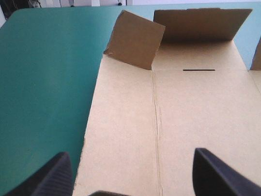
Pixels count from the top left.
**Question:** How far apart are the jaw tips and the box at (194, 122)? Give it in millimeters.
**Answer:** 254

